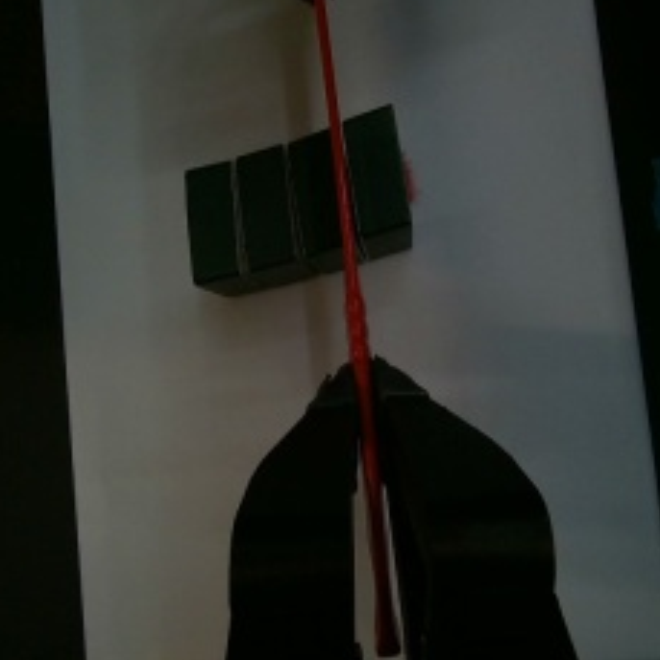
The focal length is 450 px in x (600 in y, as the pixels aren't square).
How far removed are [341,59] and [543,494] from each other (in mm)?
183

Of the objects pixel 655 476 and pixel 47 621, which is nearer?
pixel 655 476

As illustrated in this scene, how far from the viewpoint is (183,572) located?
0.23 m

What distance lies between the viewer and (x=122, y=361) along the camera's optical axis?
238 mm

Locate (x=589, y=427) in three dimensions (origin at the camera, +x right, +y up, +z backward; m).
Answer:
(0.115, -0.033, -0.194)

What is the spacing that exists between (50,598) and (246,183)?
7.67 inches

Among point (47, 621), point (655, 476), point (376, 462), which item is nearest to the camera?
point (376, 462)

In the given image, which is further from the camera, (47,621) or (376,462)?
(47,621)

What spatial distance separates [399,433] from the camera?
0.10 meters

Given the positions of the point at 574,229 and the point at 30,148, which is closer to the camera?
the point at 574,229

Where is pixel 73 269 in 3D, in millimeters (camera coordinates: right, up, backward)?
(-138, 24, -247)

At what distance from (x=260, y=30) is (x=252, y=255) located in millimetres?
105

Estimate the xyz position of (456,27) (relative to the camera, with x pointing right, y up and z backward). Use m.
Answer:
(0.061, 0.110, -0.217)

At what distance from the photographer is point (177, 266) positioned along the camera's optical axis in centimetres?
23.6

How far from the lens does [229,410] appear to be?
22.6 cm

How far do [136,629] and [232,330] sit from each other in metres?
0.12

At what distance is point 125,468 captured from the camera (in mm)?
234

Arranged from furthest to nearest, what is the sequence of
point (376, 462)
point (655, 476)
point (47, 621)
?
point (47, 621)
point (655, 476)
point (376, 462)

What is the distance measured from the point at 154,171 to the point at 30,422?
12.2 cm

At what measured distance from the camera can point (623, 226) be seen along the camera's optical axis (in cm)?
19.7

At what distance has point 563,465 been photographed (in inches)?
7.70

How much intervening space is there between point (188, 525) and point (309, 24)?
0.20 meters

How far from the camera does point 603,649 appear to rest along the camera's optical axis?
7.39 inches
